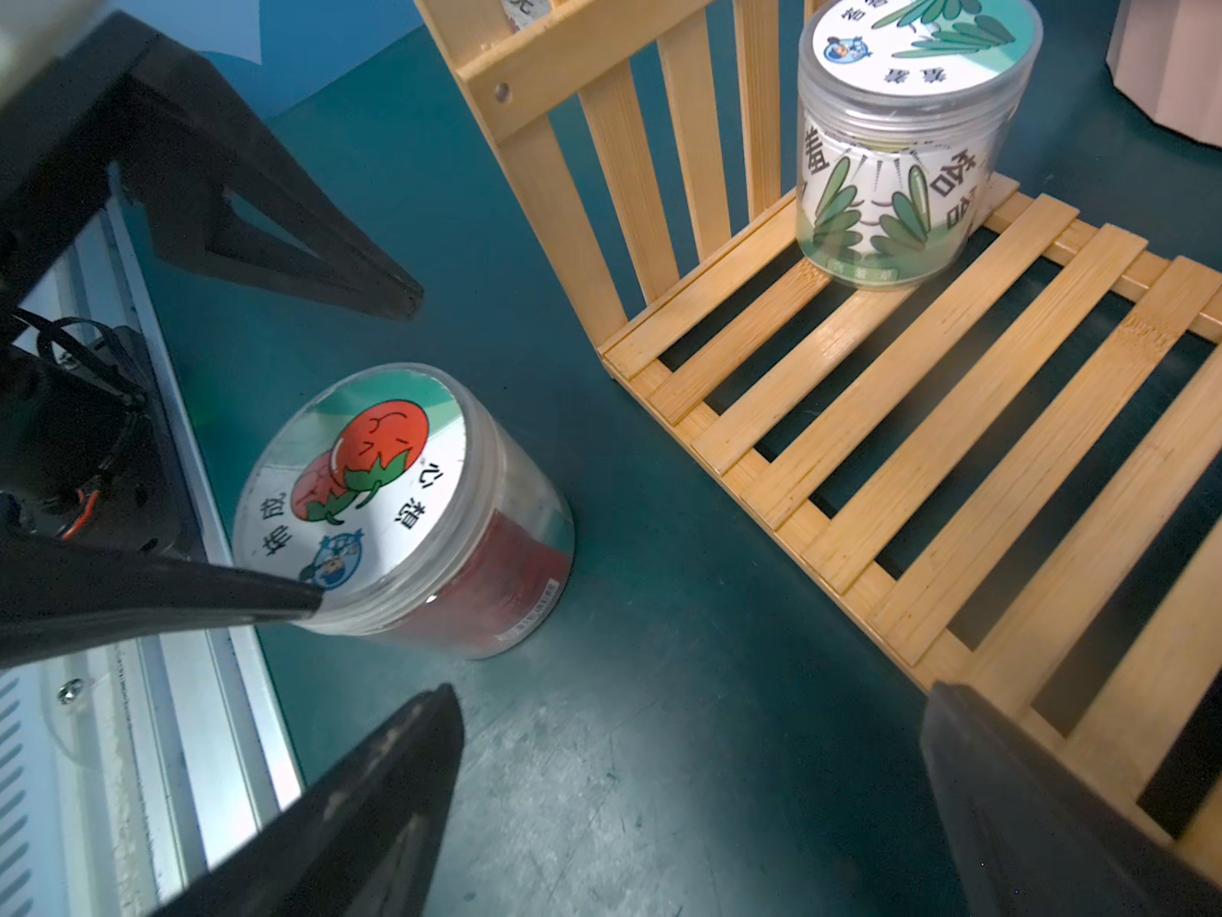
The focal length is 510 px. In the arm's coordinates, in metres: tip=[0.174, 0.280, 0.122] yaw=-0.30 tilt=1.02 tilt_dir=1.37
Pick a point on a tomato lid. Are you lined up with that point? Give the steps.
Tomato lid: at (346, 501)
Spot straight below the gripper: (735, 747)
Offset right in the picture ≈ -0.104 m
Offset up in the picture ≈ 0.055 m
Picture right, in the arm's axes = (cos(yaw), sin(yaw)) = (cos(-0.30), sin(-0.30)) = (0.955, -0.296)
Picture up, in the arm's axes = (-sin(yaw), cos(yaw)) = (0.296, 0.955)
Move = offset right × picture right + offset up × picture up = -0.104 × (0.955, -0.296) + 0.055 × (0.296, 0.955) = (-0.083, 0.083) m
Goal = tip + move = (0.174, 0.280) + (-0.083, 0.083) = (0.091, 0.363) m
Length of the move = √((-0.083)² + 0.083²) = 0.117 m
Lined up (within 0.02 m)? 0.117 ≥ 0.02, so no
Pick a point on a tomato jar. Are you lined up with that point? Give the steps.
Tomato jar: at (397, 504)
Spot straight below the gripper: (735, 747)
Offset right in the picture ≈ -0.087 m
Offset up in the picture ≈ 0.054 m
Picture right, in the arm's axes = (cos(yaw), sin(yaw)) = (cos(-0.30), sin(-0.30)) = (0.955, -0.296)
Picture up, in the arm's axes = (-sin(yaw), cos(yaw)) = (0.296, 0.955)
Move = offset right × picture right + offset up × picture up = -0.087 × (0.955, -0.296) + 0.054 × (0.296, 0.955) = (-0.067, 0.077) m
Goal = tip + move = (0.174, 0.280) + (-0.067, 0.077) = (0.107, 0.357) m
Length of the move = √((-0.067)² + 0.077²) = 0.102 m
Lined up (within 0.02 m)? 0.102 ≥ 0.02, so no
